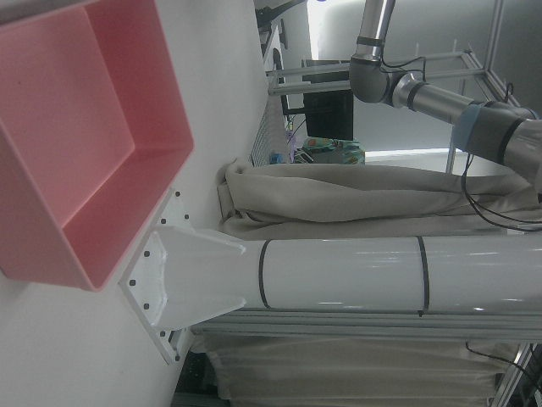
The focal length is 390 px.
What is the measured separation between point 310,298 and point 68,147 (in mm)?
421

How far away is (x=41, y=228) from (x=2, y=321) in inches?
5.11

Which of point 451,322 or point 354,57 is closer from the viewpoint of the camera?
point 451,322

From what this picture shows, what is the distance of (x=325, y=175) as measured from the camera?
107.1cm

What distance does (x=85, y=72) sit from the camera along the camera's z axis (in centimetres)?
52.6

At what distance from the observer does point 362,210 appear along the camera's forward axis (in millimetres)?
1000

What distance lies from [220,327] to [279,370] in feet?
2.75

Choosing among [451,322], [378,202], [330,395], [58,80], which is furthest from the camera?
[330,395]

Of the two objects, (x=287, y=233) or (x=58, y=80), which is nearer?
(x=58, y=80)

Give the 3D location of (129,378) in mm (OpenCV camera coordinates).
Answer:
(-222, 273, 603)

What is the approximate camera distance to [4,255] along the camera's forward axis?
0.37 meters

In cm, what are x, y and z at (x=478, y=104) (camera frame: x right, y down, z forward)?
(53.5, -25.3, 101.9)

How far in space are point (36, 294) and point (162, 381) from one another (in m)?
0.36

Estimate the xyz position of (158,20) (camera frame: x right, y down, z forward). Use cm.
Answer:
(-15.2, -24.1, 52.2)

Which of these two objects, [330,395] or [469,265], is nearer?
[469,265]

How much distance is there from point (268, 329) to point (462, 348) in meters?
0.86

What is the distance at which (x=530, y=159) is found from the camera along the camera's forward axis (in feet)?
2.73

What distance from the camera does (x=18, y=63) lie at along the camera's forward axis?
1.365ft

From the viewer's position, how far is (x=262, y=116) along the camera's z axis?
5.303ft

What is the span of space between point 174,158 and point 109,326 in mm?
261

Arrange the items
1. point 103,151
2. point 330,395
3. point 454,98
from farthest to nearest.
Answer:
point 330,395
point 454,98
point 103,151

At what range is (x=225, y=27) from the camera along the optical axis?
3.830 ft

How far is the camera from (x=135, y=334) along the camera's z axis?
624mm
